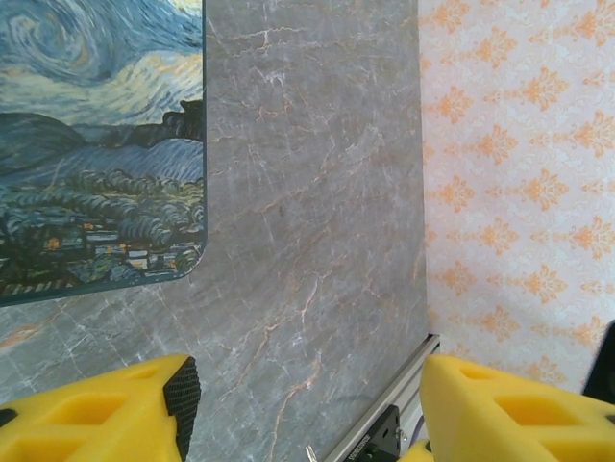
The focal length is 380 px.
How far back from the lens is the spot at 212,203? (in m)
About 0.240 m

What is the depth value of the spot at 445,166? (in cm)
About 61.9 cm

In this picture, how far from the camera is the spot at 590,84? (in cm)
About 50.6 cm

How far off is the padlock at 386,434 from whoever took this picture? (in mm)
About 440 mm

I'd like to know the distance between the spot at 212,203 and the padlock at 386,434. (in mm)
About 360 mm

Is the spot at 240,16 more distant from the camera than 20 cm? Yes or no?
Yes

